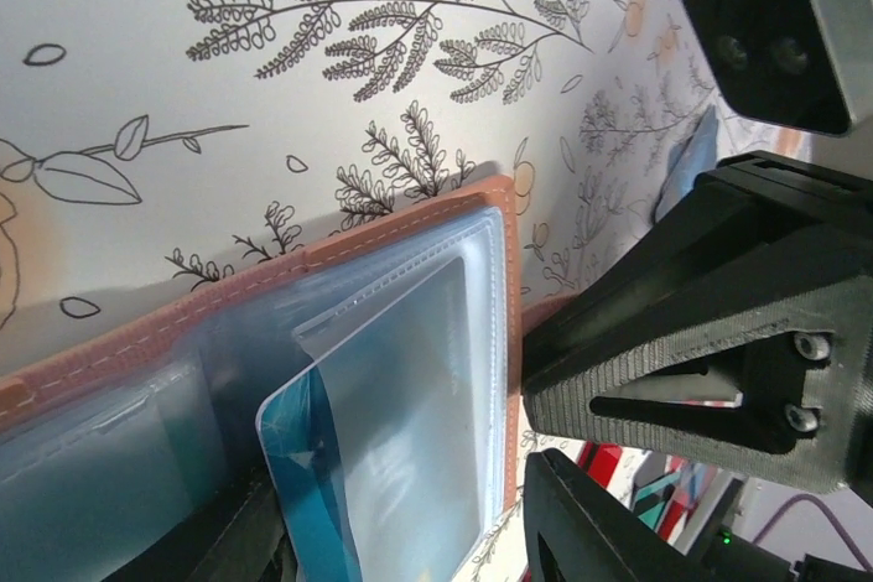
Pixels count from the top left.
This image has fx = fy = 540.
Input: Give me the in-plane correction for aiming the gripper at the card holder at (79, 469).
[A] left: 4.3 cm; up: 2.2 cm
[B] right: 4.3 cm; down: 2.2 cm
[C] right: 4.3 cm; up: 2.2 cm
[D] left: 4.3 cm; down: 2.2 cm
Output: [A] left: 4.3 cm; up: 2.2 cm
